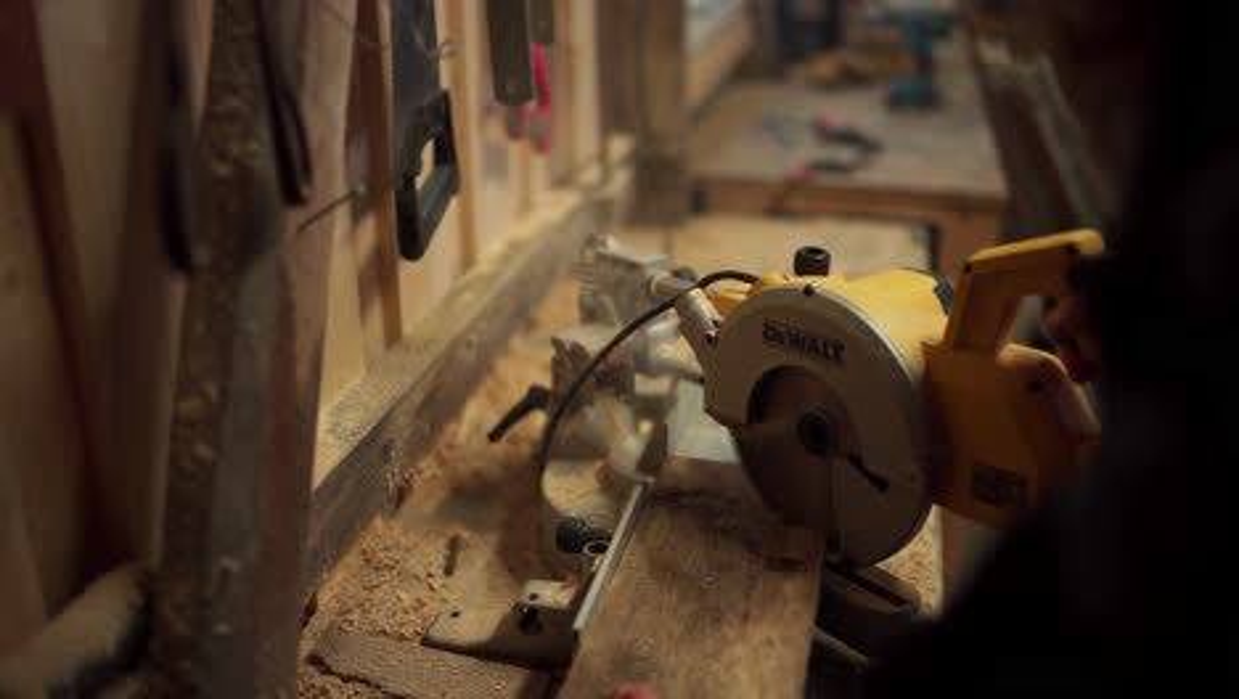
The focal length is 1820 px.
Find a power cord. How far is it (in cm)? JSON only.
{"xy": [610, 348], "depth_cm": 192.6}
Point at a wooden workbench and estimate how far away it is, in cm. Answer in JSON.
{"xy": [885, 184], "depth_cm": 309.0}
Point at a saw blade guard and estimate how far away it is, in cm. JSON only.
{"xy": [832, 406], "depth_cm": 170.5}
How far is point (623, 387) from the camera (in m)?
2.01
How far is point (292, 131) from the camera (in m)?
1.51
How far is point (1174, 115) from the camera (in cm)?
120.8
